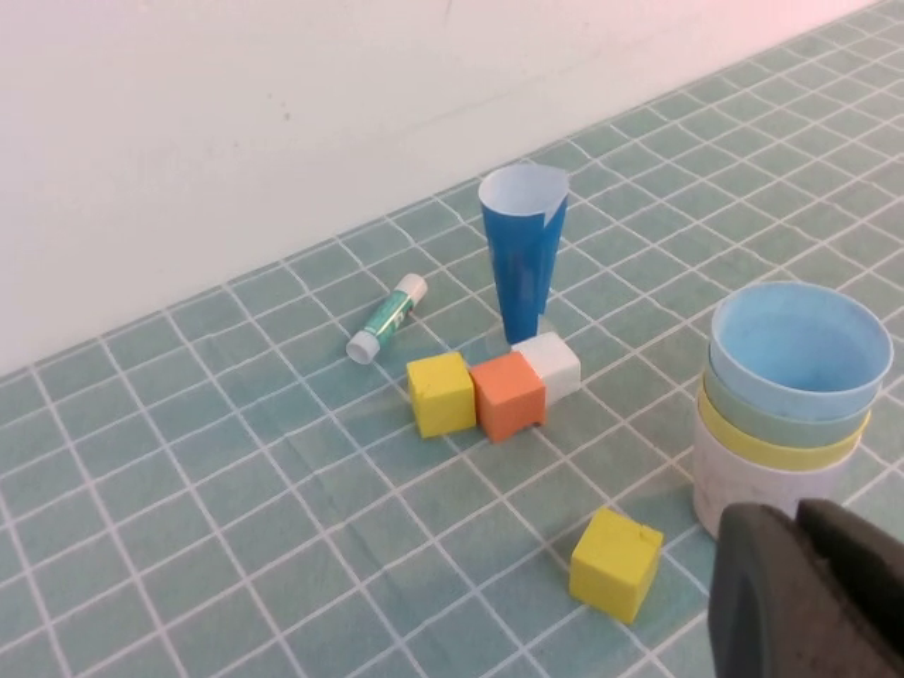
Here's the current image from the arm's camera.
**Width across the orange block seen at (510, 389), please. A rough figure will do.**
It measures about 4 centimetres.

